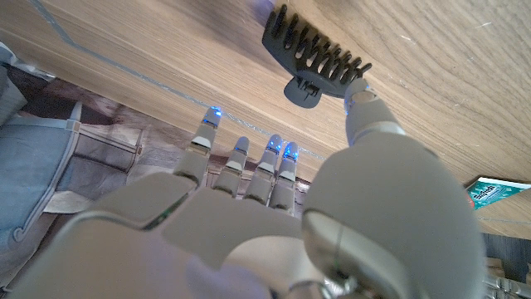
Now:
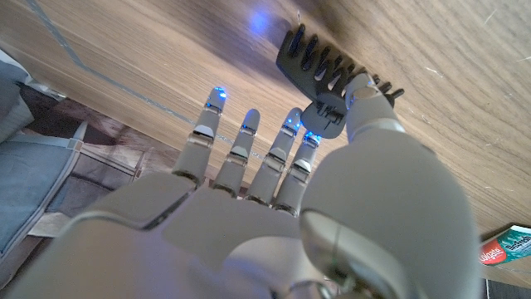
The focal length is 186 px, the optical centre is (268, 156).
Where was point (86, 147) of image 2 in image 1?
[85, 127]
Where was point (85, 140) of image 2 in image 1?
[82, 121]
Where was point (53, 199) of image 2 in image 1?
[61, 179]
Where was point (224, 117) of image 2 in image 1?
[220, 91]
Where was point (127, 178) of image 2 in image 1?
[129, 155]
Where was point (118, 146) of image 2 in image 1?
[115, 125]
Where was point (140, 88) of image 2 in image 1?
[134, 64]
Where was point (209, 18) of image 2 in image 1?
out of view
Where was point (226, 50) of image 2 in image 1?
[218, 23]
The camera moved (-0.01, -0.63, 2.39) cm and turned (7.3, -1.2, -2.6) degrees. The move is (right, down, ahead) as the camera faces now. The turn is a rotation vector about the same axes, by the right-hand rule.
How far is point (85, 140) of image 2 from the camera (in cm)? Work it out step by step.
Same point in image 1: (82, 121)
Lens distortion: small
With the camera's turn undone = (82, 121) rotated by (-7.3, 1.2, 2.6) degrees = (94, 138)
Disparity in x = 94 - 85 = 9 px, too small to triangulate
Depth ≈ 49.6 cm
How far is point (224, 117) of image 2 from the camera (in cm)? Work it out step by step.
Same point in image 1: (220, 91)
Lens distortion: small, but non-square pixels can throw off triangulation
Depth ≈ 29.8 cm
